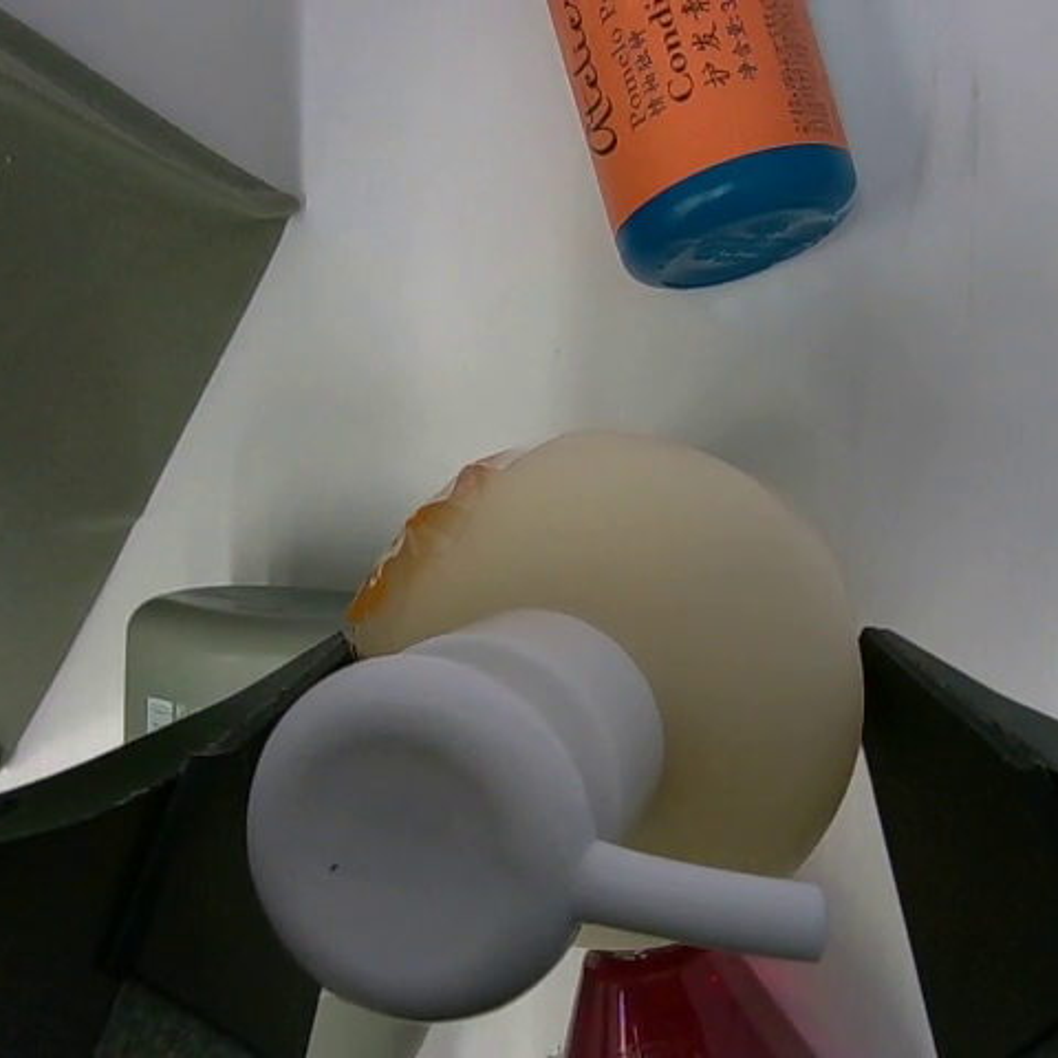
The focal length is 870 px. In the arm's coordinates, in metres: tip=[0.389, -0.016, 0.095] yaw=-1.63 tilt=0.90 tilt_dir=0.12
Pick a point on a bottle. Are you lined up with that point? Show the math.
Bottle: pixel (708, 109)
Going straight down, the gripper lands at: (615, 650)
Error right in the picture ~ 0.014 m
Error up in the picture ~ 0.104 m
Picture right, in the arm's axes = (cos(yaw), sin(yaw)) = (cos(-1.63), sin(-1.63)) = (-0.059, -0.998)
Picture up, in the arm's axes = (-sin(yaw), cos(yaw)) = (0.998, -0.059)
Move = error right * picture right + error up * picture up = 0.014 * (-0.059, -0.998) + 0.104 * (0.998, -0.059) = (0.103, -0.020) m
New position = tip + move = (0.389, -0.016) + (0.103, -0.020) = (0.492, -0.036) m
Length of the move = sqrt(0.103**2 + (-0.020)**2) = 0.105 m
Lined up (within 0.02 m)? 0.105 >= 0.02, so no
